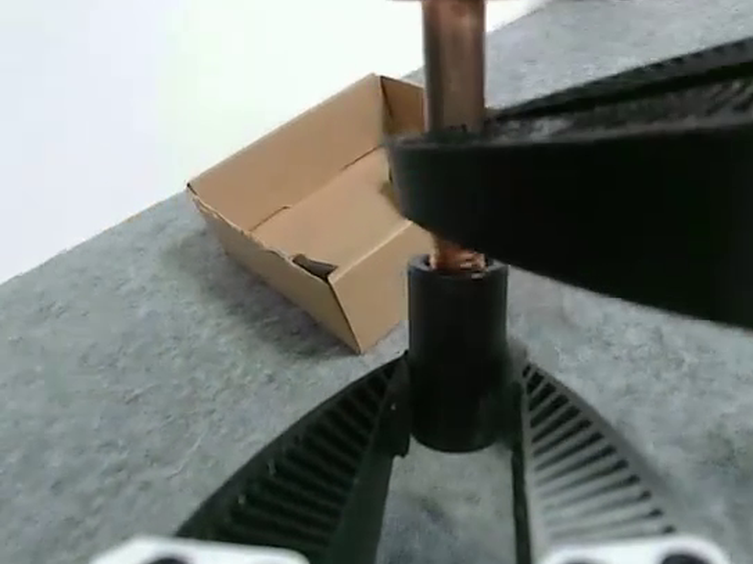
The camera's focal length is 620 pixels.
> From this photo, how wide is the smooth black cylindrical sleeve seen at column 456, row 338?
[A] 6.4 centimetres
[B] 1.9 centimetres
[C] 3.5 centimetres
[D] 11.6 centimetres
[B]
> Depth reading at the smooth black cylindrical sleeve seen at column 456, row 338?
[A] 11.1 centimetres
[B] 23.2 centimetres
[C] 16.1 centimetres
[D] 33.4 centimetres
[A]
